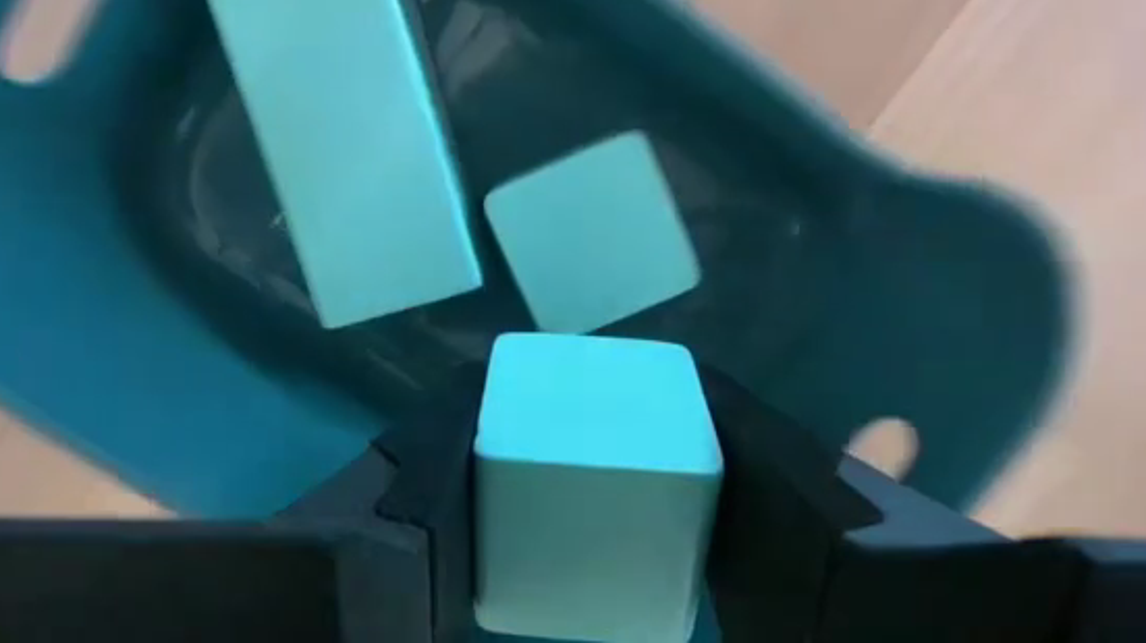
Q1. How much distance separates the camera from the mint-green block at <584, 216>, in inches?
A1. 4.4 in

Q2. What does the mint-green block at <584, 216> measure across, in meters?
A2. 0.029 m

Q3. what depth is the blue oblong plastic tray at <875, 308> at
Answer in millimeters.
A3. 130 mm

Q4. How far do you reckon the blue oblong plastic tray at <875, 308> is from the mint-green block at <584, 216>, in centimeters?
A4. 6.3 cm

